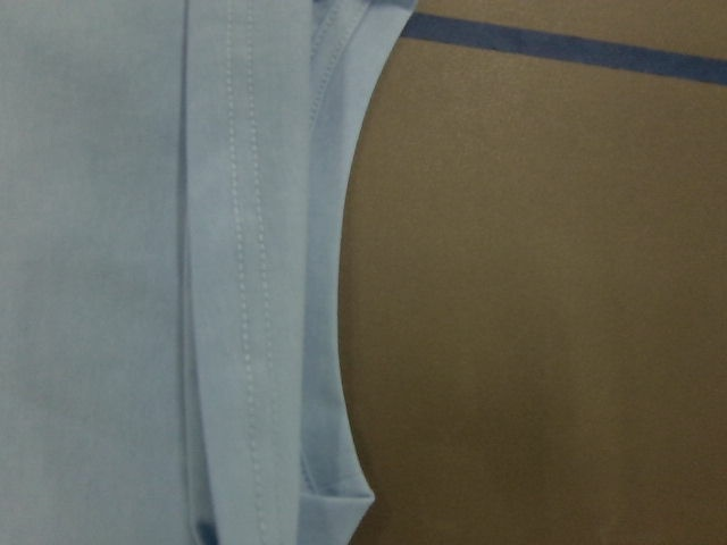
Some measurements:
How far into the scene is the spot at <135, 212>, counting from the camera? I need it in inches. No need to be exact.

6

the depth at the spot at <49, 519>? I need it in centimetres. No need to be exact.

14

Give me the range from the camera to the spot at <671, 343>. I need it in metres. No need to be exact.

0.17

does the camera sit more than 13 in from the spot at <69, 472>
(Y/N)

N

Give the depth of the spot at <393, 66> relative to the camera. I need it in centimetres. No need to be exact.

18

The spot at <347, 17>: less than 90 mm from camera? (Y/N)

N

